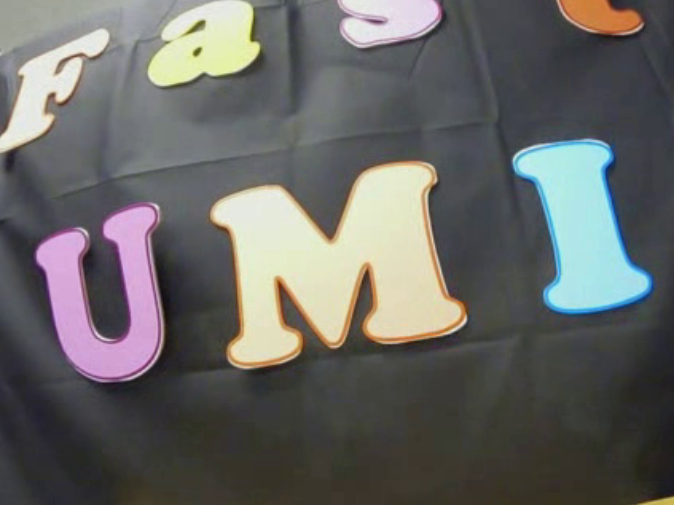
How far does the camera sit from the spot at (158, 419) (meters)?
0.793 m
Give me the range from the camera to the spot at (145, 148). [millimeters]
937 mm
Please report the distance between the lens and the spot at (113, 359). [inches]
31.7 in
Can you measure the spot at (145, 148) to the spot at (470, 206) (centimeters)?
61.7 cm
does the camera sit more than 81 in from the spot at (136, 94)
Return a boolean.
false
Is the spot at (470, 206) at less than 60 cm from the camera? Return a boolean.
false
